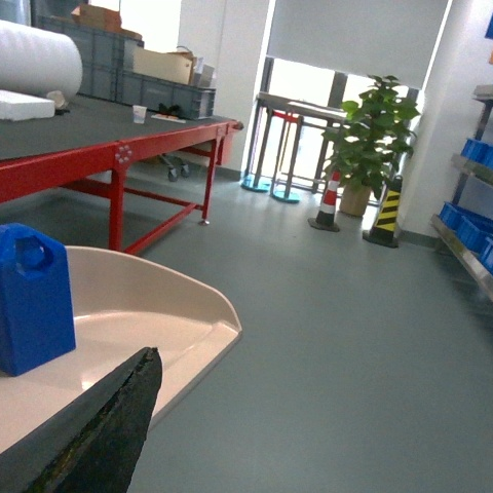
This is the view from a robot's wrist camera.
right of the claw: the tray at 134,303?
Nope.
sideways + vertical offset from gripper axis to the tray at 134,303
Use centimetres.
You'd move 15.0 centimetres left and 14.2 centimetres down.
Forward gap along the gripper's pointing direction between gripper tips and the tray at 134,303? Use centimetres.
The tray at 134,303: 20.5 centimetres.
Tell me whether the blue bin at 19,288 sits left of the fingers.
Yep.
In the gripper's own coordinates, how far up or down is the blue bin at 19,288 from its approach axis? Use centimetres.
Move 7.6 centimetres down.
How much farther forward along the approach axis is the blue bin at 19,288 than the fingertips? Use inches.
5.2 inches from the fingertips.
